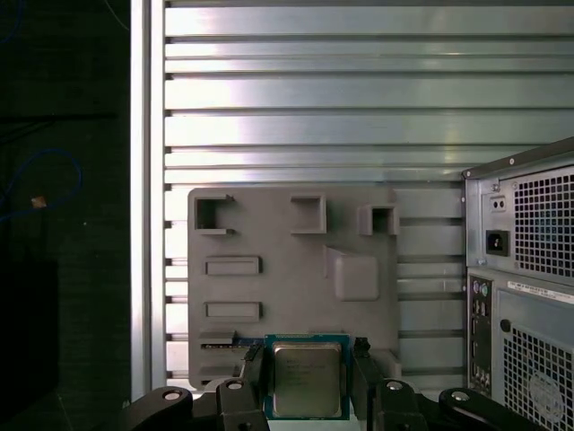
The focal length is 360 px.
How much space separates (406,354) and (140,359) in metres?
0.285

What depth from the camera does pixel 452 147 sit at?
380 millimetres

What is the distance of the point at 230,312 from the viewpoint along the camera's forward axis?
1.187ft

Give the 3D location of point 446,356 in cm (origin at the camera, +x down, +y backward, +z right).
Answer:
(14.6, -37.7, 17.2)

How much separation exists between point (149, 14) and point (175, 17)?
0.030 m

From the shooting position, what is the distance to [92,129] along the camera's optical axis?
4.046ft

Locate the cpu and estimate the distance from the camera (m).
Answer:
(308,381), 0.157 m

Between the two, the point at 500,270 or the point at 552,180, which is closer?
the point at 552,180

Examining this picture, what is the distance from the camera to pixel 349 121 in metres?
0.382

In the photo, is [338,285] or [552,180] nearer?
[338,285]

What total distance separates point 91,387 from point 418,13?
55.59 inches

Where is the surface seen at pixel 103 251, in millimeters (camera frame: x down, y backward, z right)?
(109, -1225, -631)

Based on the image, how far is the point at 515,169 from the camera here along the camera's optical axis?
0.995 feet

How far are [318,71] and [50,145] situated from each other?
47.89 inches

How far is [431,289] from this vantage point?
0.378 metres

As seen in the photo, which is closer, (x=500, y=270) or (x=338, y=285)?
(x=338, y=285)

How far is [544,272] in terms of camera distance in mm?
275

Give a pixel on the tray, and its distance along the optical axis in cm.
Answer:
[287, 243], 37.2 cm

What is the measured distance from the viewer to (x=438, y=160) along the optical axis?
38.0 cm
